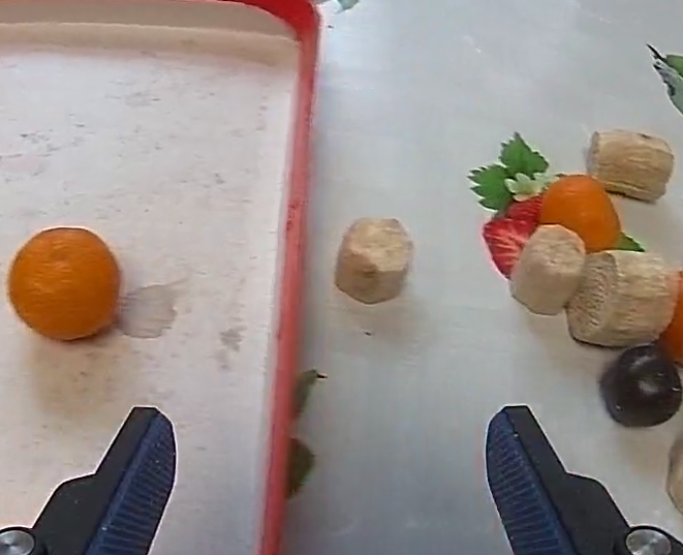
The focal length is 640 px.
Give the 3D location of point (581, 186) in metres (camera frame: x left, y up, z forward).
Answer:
(-0.090, 0.034, 0.225)

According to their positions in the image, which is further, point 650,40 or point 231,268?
point 650,40

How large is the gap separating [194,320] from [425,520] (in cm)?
9.5

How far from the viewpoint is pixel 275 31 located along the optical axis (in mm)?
293

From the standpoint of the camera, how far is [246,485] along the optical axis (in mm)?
172

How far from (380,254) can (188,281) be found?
64 millimetres

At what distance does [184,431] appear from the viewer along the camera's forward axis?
0.586ft

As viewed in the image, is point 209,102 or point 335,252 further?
point 209,102

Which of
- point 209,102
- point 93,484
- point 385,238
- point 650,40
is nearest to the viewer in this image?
point 93,484

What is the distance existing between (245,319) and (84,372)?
2.14 inches

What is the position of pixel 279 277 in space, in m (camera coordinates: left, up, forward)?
(0.021, 0.000, 0.215)

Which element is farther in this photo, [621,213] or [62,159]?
[621,213]

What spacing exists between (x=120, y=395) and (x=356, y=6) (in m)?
0.247

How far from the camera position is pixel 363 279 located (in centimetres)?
20.8

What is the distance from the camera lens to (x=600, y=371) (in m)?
0.214

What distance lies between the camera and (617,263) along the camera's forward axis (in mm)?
201

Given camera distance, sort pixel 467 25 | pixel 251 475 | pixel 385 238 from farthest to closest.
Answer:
pixel 467 25 > pixel 385 238 > pixel 251 475

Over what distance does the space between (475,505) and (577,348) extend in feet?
0.238

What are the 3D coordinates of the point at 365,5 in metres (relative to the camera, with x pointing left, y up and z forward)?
(-0.014, 0.150, 0.330)

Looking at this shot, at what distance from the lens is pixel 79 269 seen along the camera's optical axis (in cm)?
17.3

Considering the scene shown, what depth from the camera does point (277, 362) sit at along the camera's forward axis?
7.64 inches

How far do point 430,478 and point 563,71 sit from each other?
0.794 feet

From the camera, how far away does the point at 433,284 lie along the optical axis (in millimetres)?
225
